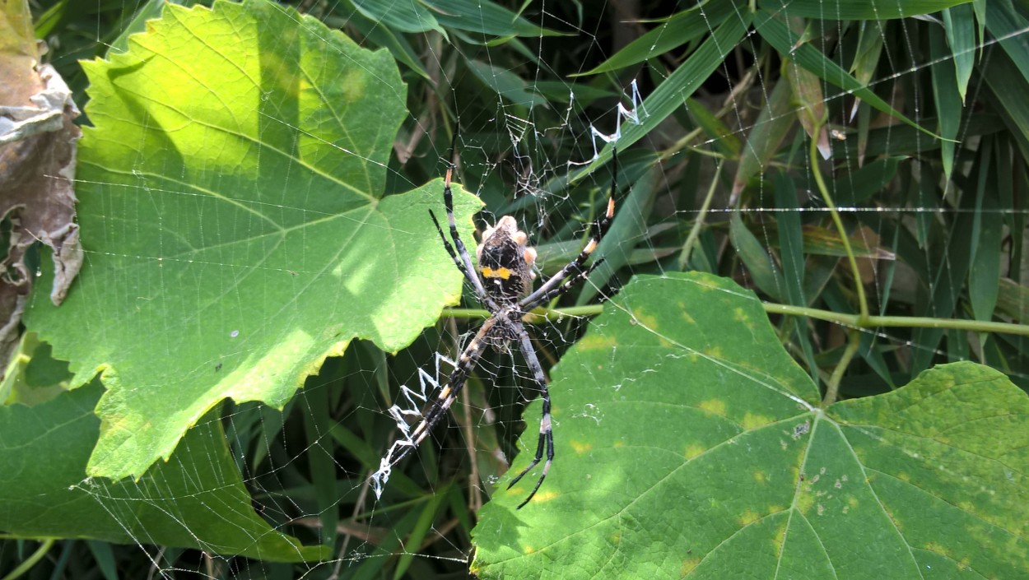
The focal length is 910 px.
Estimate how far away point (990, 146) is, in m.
0.160
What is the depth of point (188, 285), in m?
0.142
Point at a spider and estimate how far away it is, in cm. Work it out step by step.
Position in the image: (505, 317)
Endpoints: (378, 494), (612, 148)
Size in the image = √((612 - 378)² + (494 - 148)²) = 418 px
True size ≈ 7.5 cm
Distance from the camera = focal length × true size / size in the image = 910 × 7.5 / 418 = 16.3 cm
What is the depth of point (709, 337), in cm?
13.6
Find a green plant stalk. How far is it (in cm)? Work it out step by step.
Position in the image: (838, 220)
Endpoints: (815, 126), (863, 325)
Size in the image = √((863 - 815)² + (325 - 126)²) = 205 px
True size ≈ 3.2 cm
Distance from the camera = focal length × true size / size in the image = 910 × 3.2 / 205 = 14.2 cm
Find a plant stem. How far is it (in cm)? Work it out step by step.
Position in the image: (699, 220)
Endpoints: (680, 268), (721, 163)
Size in the image = √((721 - 680)² + (268 - 163)²) = 113 px
True size ≈ 2.1 cm
Distance from the camera = focal length × true size / size in the image = 910 × 2.1 / 113 = 16.9 cm
